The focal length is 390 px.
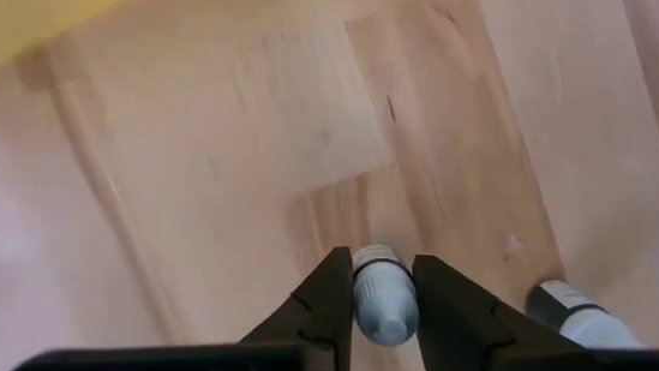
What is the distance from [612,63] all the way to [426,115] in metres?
0.063

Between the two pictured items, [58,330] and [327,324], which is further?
[58,330]

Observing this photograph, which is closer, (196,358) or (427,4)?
(196,358)

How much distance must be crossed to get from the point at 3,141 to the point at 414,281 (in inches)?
5.85

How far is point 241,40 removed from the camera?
0.133 meters

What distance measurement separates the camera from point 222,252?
0.455 feet

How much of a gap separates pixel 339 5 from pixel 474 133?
0.062 meters

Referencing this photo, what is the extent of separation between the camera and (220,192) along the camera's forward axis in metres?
0.137

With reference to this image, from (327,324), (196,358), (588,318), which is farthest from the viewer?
(588,318)

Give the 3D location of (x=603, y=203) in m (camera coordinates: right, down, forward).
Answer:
(0.094, 0.006, 0.127)

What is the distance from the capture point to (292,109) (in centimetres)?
13.3

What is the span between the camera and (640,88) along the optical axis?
0.123m

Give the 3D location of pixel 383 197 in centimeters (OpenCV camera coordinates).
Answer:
(1.9, 0.4, 13.3)

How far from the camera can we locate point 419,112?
5.11 inches

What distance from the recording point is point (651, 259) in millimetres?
127

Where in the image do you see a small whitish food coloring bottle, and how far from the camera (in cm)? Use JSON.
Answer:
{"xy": [383, 297], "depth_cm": 8.6}

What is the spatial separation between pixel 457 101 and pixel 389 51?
1.11 inches

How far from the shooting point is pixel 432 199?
131 mm
